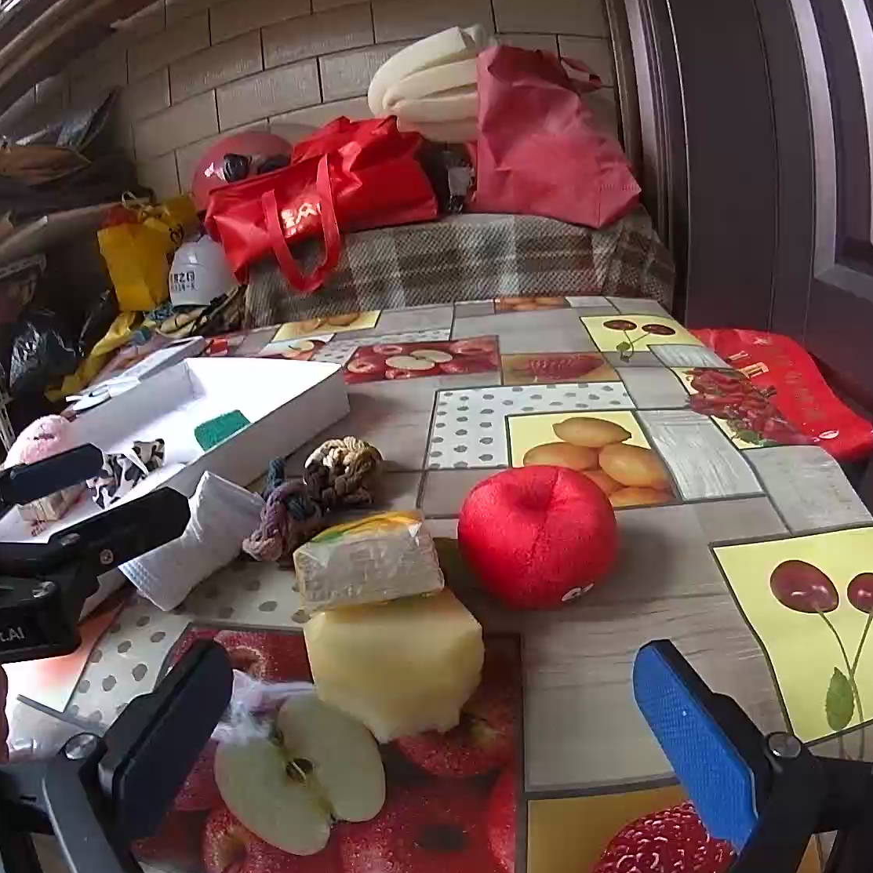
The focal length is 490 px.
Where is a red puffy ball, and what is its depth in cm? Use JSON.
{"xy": [536, 528], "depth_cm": 18.4}
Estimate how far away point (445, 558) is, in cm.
24.1
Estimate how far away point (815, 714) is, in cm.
13.1
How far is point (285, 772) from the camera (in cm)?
15.1
